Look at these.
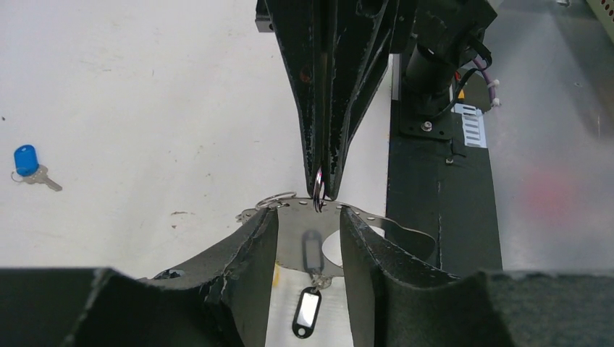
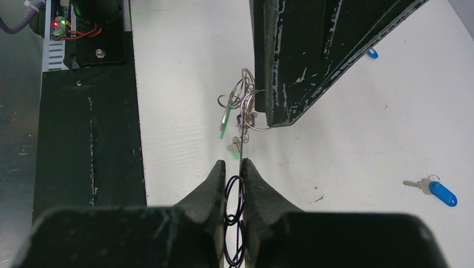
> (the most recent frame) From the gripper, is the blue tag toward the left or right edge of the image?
right
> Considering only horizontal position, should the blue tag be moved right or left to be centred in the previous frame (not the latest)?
right
